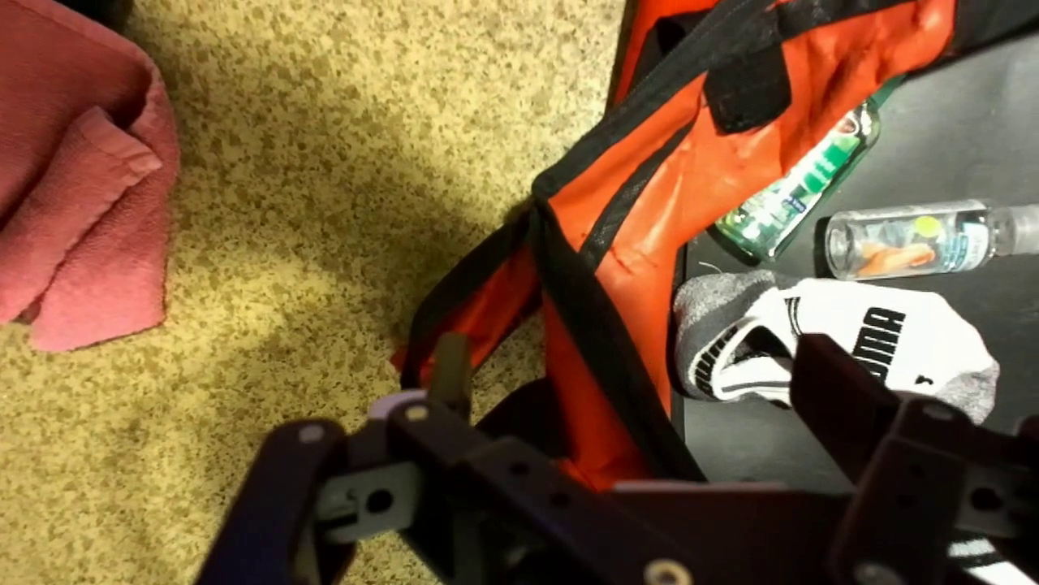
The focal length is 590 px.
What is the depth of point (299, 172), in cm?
33.6
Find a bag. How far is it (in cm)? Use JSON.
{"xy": [706, 195], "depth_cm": 28.8}
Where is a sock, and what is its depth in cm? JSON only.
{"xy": [843, 312], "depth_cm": 30.8}
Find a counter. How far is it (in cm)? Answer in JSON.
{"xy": [324, 203], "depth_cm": 33.7}
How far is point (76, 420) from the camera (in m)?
0.360
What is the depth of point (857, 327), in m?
0.309
